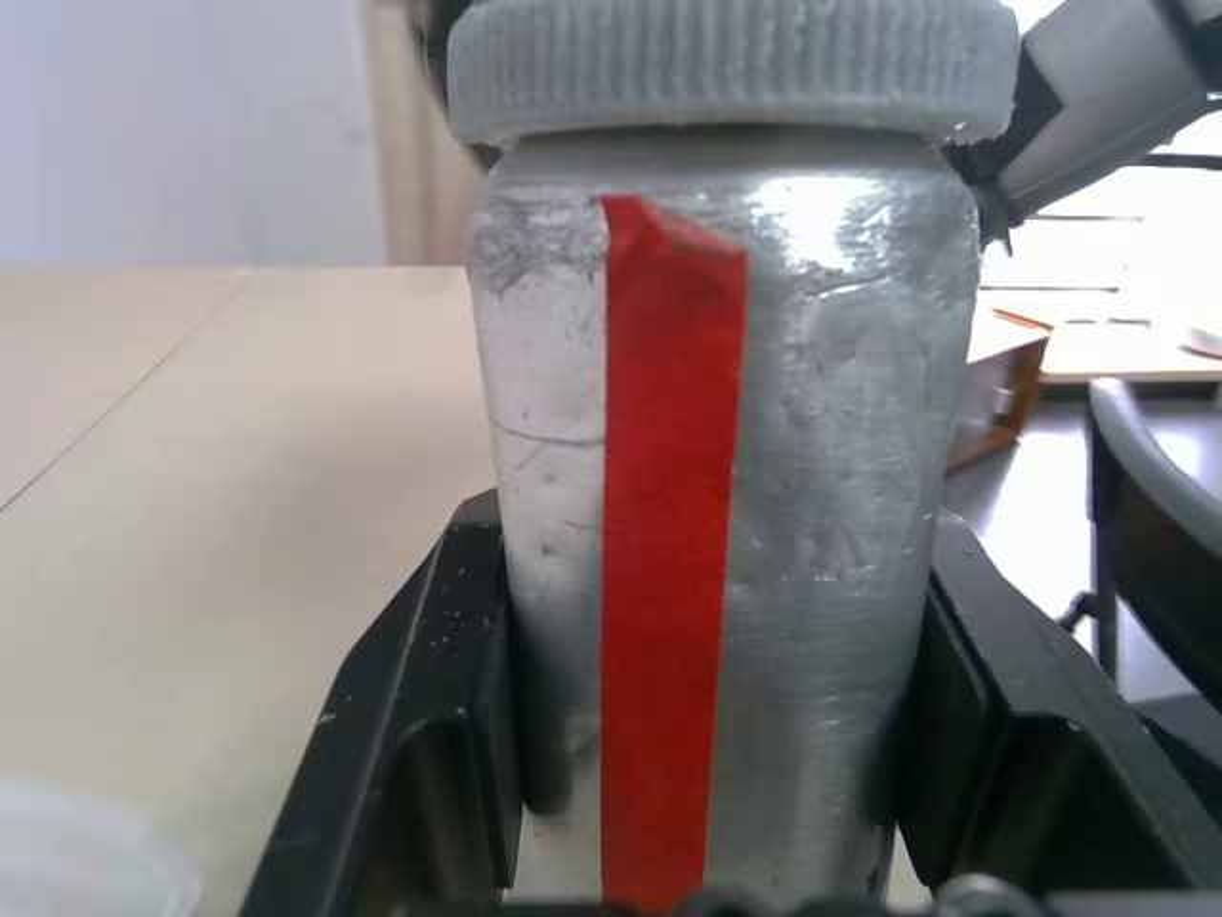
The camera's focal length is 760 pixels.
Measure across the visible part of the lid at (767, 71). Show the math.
Physical size ≈ 4.6 cm
Edge pixels: (449, 71), (1016, 71)
Size in pixels = 1016 − 449 = 567 px
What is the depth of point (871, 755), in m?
0.07
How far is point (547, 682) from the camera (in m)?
0.07
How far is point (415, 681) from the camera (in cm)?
6.1
